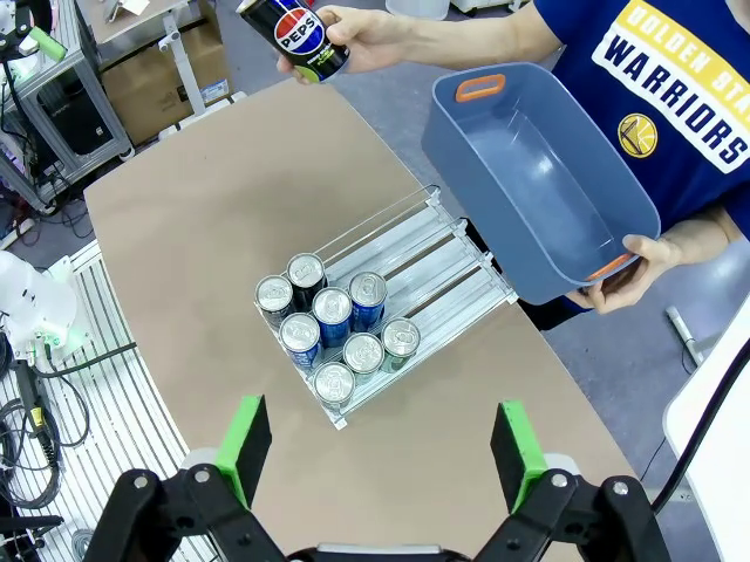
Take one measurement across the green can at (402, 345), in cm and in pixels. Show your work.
True span ≈ 4.3 cm
Endpoints: (383, 345), (417, 345)
Span in pixels = 417 − 383 = 34 px
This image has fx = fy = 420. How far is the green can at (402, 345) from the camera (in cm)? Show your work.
Depth = focal length × true span / span in pixels = 420 × 4.3 / 34 = 53.1 cm
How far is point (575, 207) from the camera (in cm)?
52.0
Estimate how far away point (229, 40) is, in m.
2.06
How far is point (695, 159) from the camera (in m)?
0.44
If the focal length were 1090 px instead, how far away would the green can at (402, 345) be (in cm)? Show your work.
Depth = focal length × true span / span in pixels = 1090 × 4.3 / 34 = 137.9 cm
